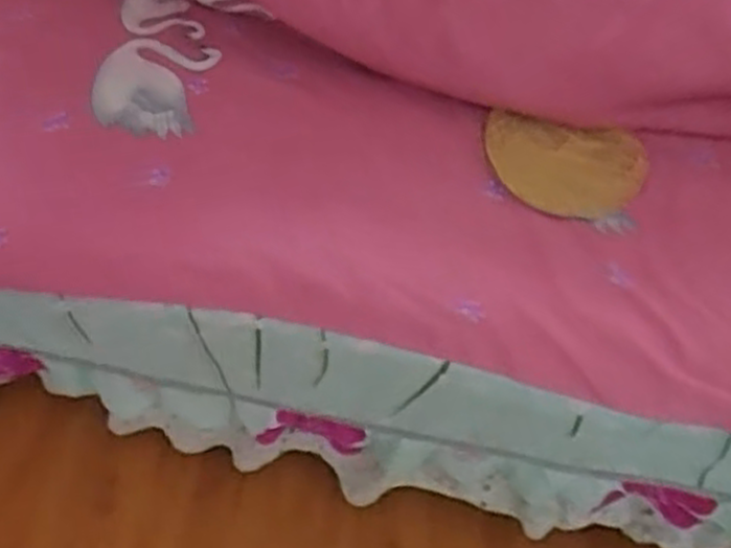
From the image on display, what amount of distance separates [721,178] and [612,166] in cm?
14.0

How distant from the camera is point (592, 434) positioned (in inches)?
42.67

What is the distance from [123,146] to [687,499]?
86.1cm

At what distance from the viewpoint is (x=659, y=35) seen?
111.5cm

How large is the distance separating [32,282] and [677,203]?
0.821m

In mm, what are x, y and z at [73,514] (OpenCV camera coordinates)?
(-435, 351, 1242)

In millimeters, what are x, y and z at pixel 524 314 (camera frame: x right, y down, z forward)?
(178, 41, 1010)

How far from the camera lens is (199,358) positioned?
106.7cm

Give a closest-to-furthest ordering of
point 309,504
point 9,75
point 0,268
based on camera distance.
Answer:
point 0,268
point 9,75
point 309,504

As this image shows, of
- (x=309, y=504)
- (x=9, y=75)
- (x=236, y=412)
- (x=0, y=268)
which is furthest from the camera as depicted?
(x=309, y=504)

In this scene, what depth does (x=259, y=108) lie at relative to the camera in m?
1.079

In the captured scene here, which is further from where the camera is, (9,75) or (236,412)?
(236,412)

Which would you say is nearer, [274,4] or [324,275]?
[324,275]

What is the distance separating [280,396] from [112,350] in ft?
0.753

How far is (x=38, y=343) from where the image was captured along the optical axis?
1094 mm

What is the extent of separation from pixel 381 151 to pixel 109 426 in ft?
2.030

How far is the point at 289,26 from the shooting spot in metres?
1.134

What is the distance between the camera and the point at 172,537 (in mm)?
1263

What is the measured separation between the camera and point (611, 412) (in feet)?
3.359

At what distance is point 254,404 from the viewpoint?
1151 mm

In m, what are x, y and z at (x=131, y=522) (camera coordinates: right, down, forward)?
(-0.352, 0.363, 1.261)

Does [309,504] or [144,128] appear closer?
[144,128]

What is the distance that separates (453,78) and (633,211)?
0.286 metres
